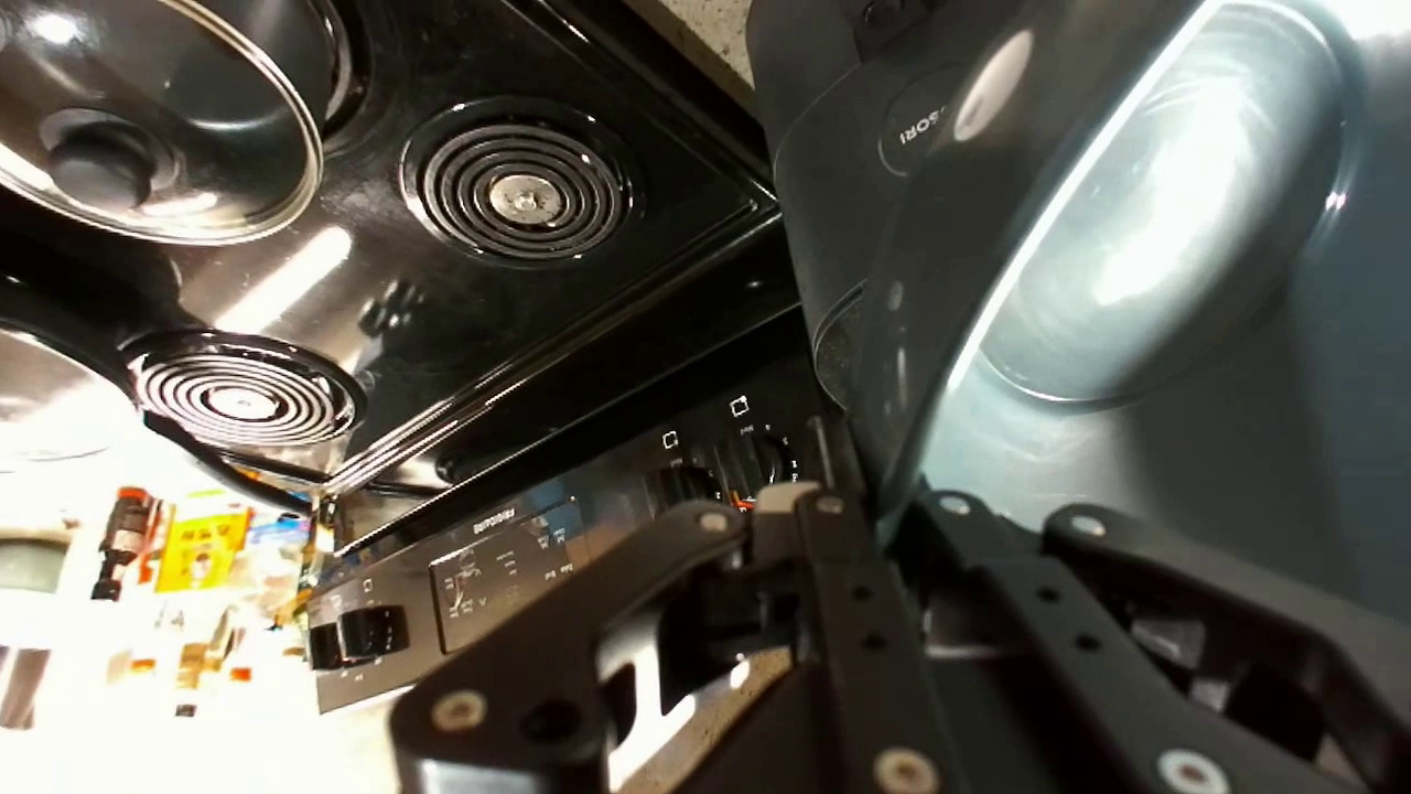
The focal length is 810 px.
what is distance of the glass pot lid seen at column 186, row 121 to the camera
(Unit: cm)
52 cm.

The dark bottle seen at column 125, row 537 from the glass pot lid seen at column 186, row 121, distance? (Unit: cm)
81 cm.

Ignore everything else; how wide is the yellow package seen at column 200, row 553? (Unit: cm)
10 cm.

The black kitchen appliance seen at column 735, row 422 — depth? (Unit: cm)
61 cm.

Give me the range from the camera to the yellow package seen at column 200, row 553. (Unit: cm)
108 cm.

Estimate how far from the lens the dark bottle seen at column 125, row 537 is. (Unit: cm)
108 cm.

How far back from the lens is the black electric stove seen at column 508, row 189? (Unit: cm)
63 cm.

